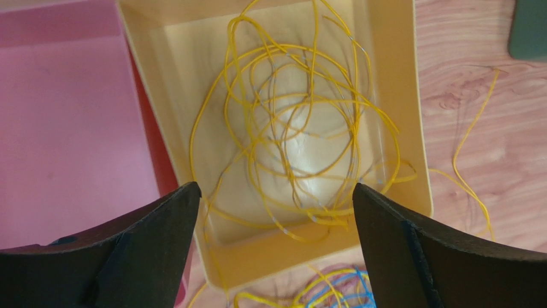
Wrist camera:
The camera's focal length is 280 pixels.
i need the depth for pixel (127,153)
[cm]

22.0 centimetres.

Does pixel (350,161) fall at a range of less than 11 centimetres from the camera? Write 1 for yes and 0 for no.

0

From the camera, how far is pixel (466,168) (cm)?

29.1 centimetres.

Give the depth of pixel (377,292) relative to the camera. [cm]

11.3 centimetres.

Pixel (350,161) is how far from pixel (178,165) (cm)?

15.5 centimetres.

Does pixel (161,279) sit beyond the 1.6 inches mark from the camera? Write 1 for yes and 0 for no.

1

